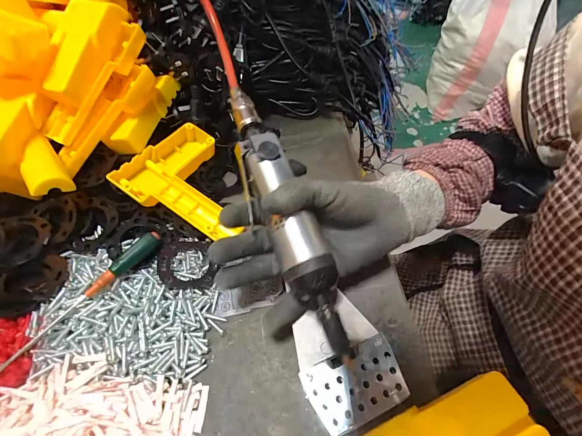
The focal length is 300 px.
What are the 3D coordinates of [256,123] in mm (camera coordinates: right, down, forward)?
(-31, -86, 277)

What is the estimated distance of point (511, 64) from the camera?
0.299 metres

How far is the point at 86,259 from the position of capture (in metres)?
0.296

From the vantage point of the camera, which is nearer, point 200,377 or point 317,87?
point 200,377

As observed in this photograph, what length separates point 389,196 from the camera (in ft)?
0.828

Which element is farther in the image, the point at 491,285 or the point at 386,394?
the point at 491,285

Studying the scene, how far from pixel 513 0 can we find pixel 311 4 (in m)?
1.228

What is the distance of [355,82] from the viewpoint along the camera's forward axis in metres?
0.435

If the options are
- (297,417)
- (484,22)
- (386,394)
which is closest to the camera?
(386,394)

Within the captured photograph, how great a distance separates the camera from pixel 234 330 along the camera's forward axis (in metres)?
0.277

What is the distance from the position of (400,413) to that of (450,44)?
156.0 cm

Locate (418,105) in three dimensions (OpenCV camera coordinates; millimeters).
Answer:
(660, -581, 1579)

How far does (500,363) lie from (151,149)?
0.454m

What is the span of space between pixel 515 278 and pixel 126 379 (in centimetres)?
32.9

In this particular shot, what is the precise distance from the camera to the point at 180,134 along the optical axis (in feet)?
1.211

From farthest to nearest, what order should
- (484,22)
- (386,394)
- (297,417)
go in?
(484,22) > (297,417) > (386,394)

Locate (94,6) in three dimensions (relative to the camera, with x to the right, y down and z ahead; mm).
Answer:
(-201, -216, 312)

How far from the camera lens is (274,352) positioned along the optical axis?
0.263m

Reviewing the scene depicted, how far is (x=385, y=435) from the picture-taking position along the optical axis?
186 mm

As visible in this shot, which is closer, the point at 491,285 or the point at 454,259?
the point at 491,285

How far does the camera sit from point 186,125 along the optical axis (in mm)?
367

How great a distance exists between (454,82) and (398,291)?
1.448 meters

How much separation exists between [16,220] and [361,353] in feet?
1.145
